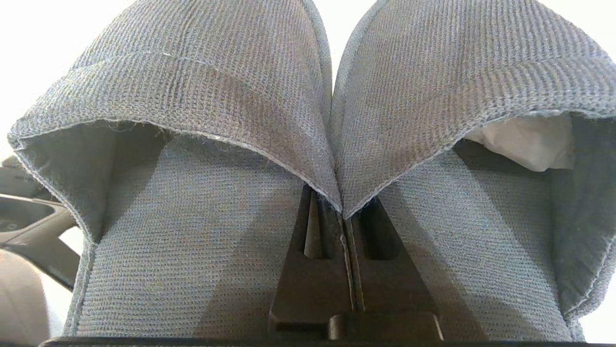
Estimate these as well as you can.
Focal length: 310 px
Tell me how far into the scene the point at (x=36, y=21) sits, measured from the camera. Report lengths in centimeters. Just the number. 39.8
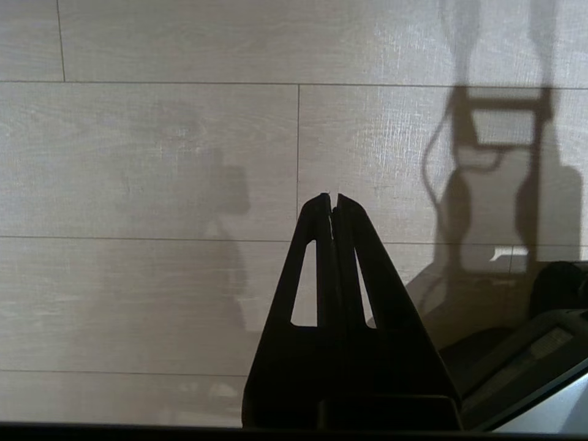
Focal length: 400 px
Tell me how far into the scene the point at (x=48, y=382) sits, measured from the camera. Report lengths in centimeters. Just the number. 57.6
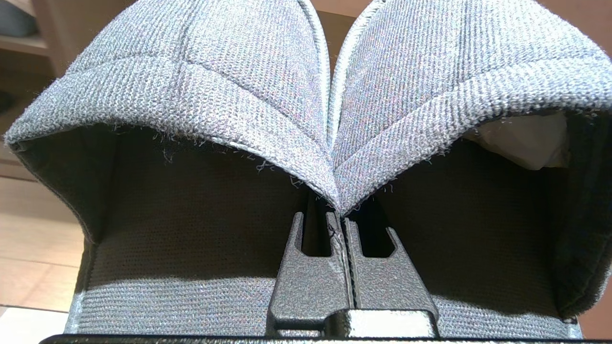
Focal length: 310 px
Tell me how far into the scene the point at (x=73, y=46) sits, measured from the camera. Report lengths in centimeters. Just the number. 70.5
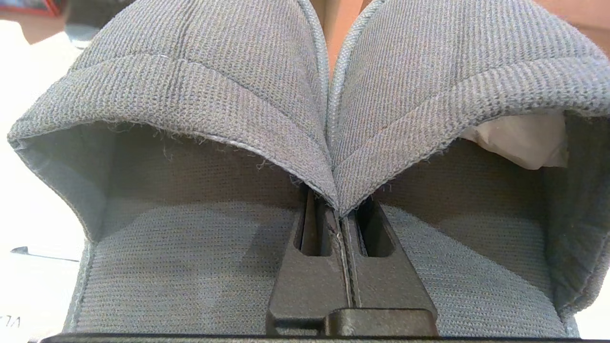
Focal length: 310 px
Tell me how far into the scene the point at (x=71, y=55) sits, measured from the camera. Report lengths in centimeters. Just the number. 70.1
